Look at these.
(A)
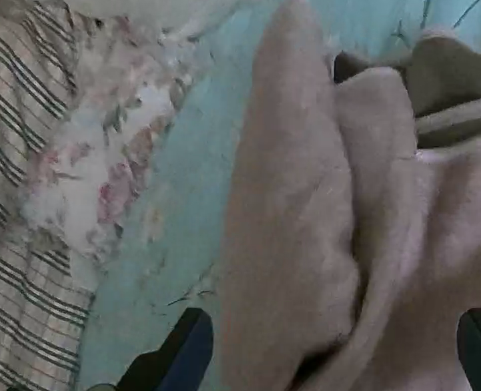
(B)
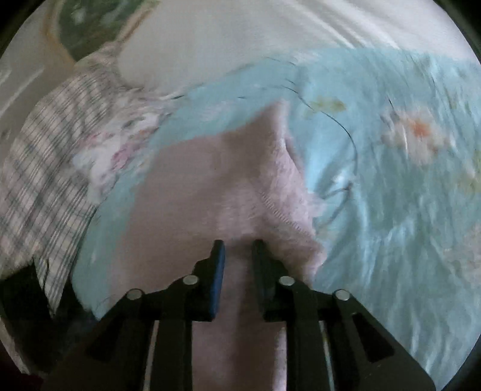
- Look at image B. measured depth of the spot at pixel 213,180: 189 mm
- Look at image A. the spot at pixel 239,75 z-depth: 458 mm
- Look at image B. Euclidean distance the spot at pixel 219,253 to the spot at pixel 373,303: 119 mm
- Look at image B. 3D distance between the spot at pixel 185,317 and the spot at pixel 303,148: 220 mm
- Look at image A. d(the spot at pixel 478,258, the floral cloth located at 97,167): 642 mm
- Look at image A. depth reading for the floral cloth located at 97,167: 680 mm
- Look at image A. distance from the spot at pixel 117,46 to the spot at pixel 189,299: 571 mm
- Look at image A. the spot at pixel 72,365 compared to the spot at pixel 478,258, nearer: the spot at pixel 478,258
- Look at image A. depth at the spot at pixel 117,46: 754 mm
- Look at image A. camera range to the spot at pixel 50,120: 754 mm
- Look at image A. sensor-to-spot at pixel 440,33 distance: 179 mm
